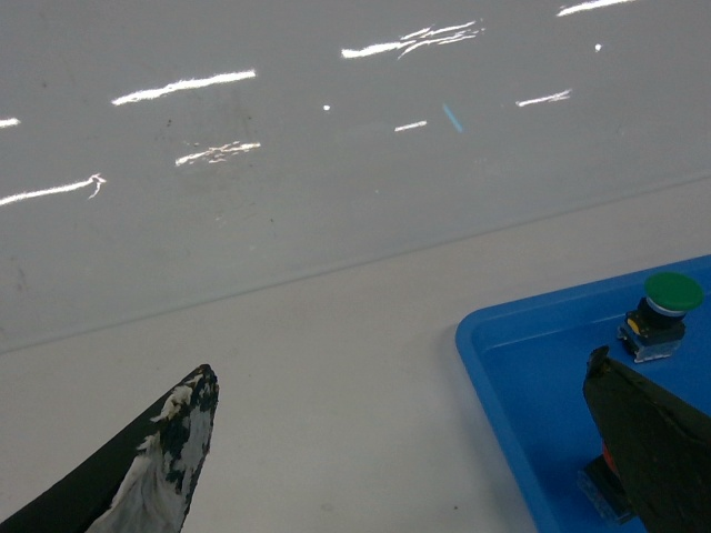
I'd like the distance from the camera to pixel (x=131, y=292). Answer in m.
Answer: 0.48
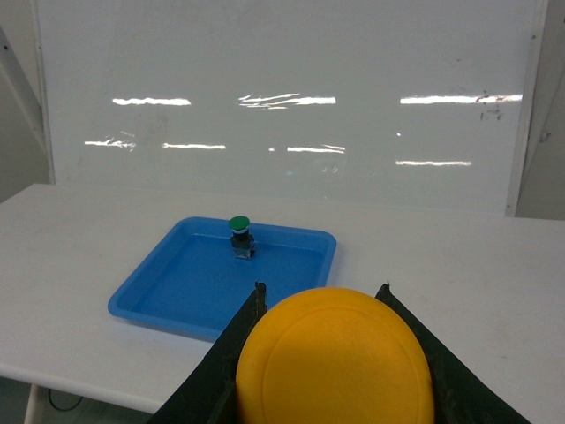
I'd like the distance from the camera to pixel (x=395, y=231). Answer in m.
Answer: 0.69
